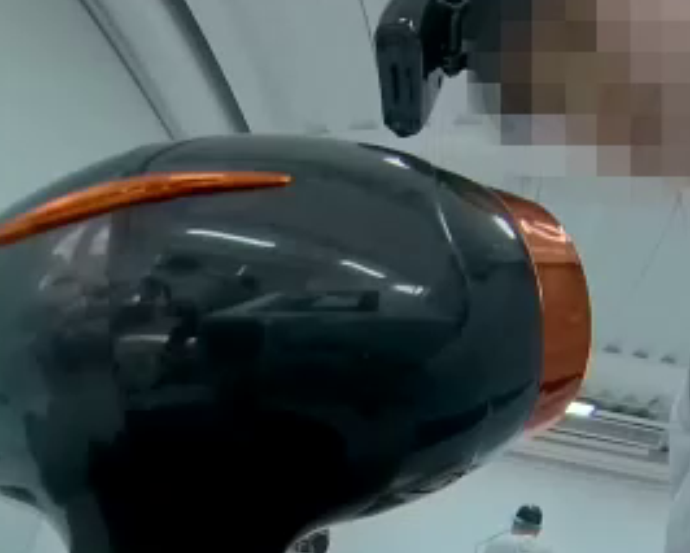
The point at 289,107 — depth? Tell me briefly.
I'd estimate 2.20 m.
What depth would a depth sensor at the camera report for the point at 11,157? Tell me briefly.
The point at 11,157 sits about 0.96 m away.
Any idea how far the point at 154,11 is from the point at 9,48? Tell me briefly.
My estimate is 0.66 m.
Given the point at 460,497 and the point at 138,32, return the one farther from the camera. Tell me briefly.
the point at 460,497
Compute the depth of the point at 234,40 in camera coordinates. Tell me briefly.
1.70 m from the camera.
